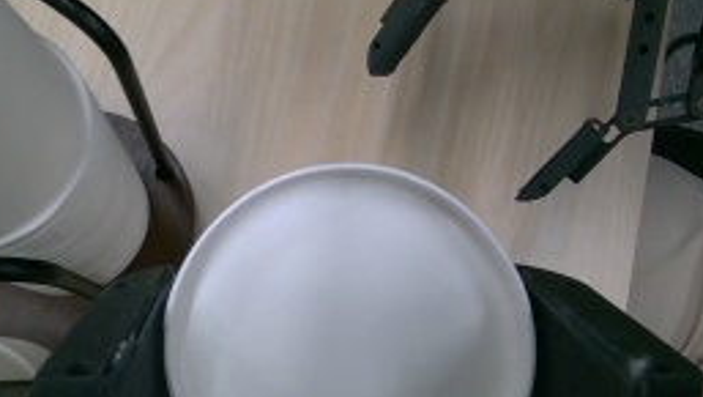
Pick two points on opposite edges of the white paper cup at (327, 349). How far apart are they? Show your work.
Real span ≈ 5.3 cm
Endpoints: (165, 349), (532, 349)
Apparent span = 532 - 165 = 367 px
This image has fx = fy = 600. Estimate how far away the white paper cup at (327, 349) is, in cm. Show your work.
Depth = focal length * real span / apparent span = 600 * 5.3 / 367 = 8.7 cm
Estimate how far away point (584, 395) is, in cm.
7.7
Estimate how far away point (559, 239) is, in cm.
30.0
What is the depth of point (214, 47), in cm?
30.6
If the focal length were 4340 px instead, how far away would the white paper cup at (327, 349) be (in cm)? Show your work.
Depth = focal length * real span / apparent span = 4340 * 5.3 / 367 = 62.7 cm
